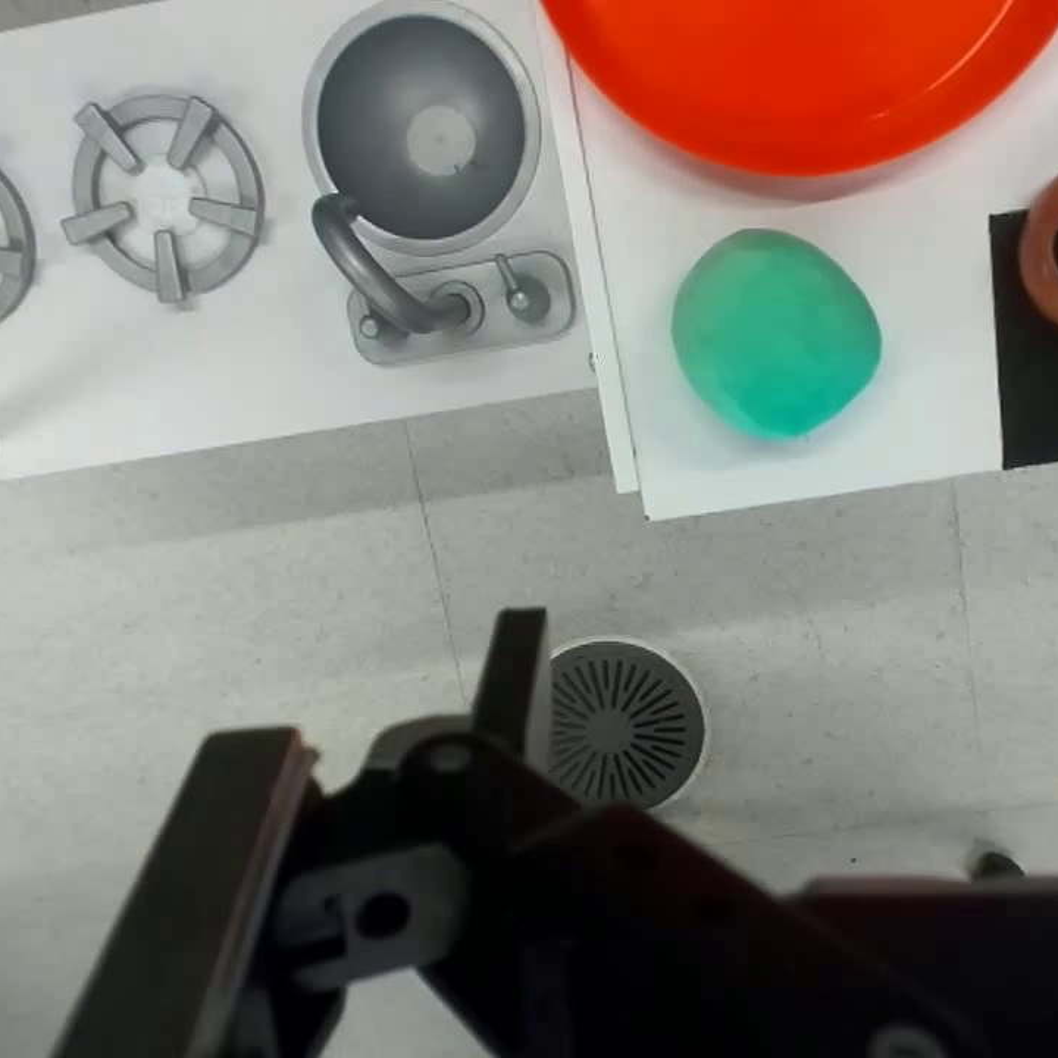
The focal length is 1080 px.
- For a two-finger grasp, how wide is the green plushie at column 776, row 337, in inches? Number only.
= 2.6
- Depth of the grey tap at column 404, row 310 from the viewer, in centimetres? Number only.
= 61.1
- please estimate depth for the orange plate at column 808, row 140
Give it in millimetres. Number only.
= 354
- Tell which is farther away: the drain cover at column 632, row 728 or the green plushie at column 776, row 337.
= drain cover
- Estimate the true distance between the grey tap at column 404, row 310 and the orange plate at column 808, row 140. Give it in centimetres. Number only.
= 32.0
